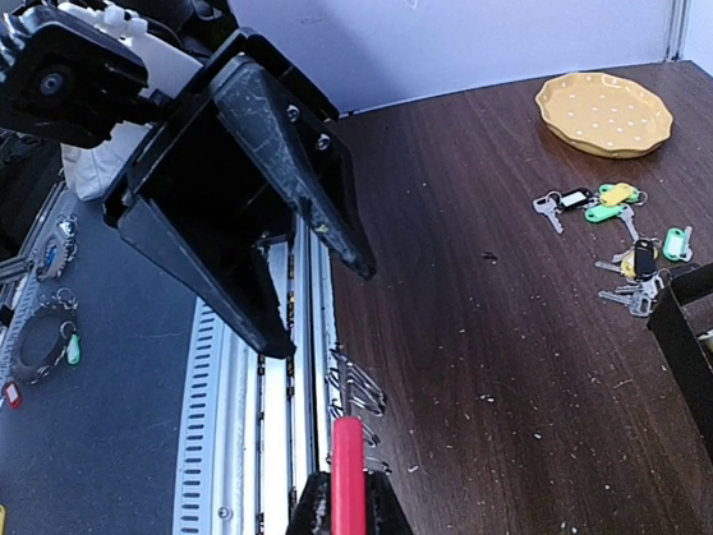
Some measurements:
Q1. What's the z-distance of the point at <114, 102> from the camera?
A: 18.3 centimeters B: 29.1 centimeters C: 11.5 centimeters
A1. C: 11.5 centimeters

Q2. Which is further into the scene, the point at <360, 207> or the point at <251, 65>?
A: the point at <251, 65> B: the point at <360, 207>
A2. B: the point at <360, 207>

Q3. In this picture, how far from the camera is the point at <153, 215>?
A: 14.1 centimeters B: 7.0 centimeters
A3. A: 14.1 centimeters

Q4. What's the distance from my viewpoint to the point at <93, 199>?
A: 67.5 centimeters B: 43.9 centimeters
A4. A: 67.5 centimeters

